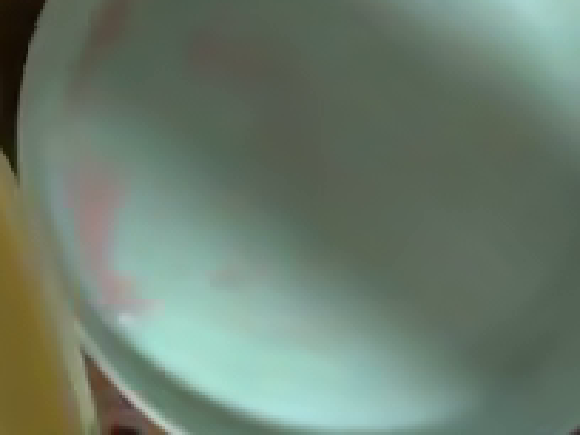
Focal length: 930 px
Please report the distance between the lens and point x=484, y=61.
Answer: 29.3cm.
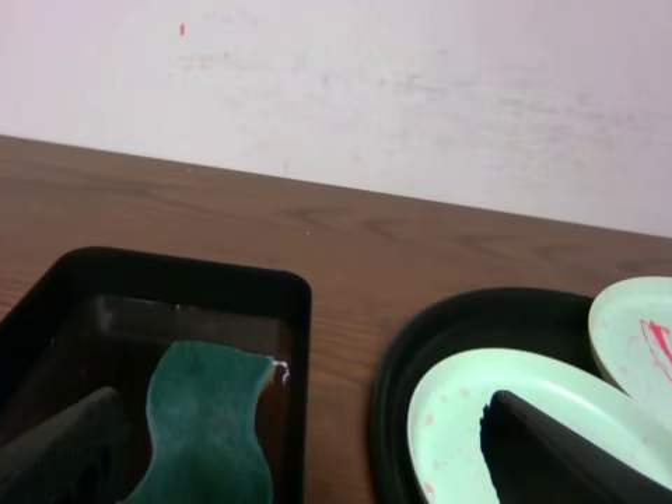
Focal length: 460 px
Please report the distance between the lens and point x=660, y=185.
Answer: 61.5cm.
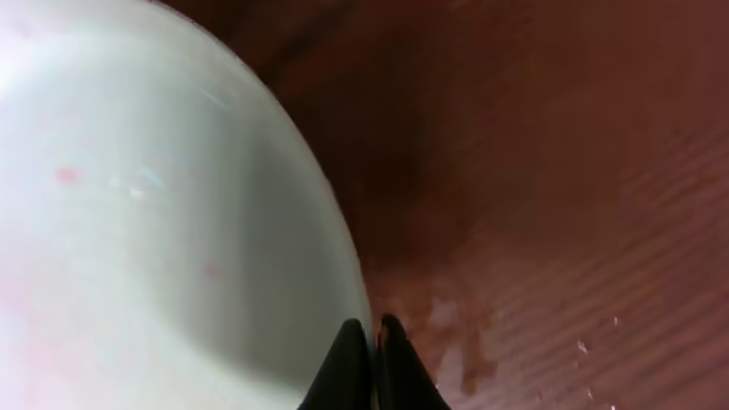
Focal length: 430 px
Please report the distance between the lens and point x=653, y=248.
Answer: 14.4cm.
